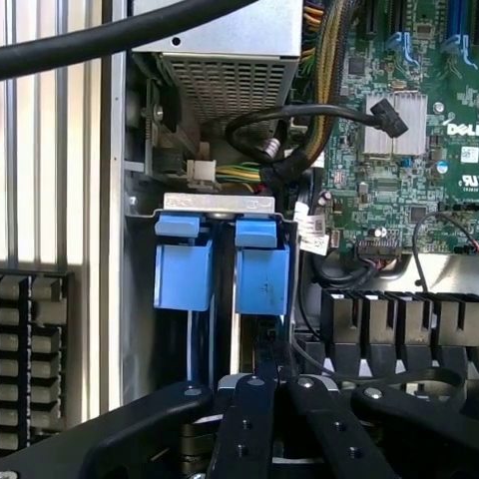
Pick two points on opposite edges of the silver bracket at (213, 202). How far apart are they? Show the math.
Actual size ≈ 4.4 cm
Endpoints: (164, 201), (273, 205)
Apparent size = sqrt((273 - 164)^2 + (205 - 201)^2) = 109 px
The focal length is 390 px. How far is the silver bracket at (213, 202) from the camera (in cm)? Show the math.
Depth = focal length * actual size / apparent size = 390 * 4.4 / 109 = 15.7 cm
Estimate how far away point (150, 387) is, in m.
0.21
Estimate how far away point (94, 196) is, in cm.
31.2
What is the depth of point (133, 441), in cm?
8.8
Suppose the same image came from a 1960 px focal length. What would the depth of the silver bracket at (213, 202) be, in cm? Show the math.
Depth = focal length * actual size / apparent size = 1960 * 4.4 / 109 = 79.1 cm
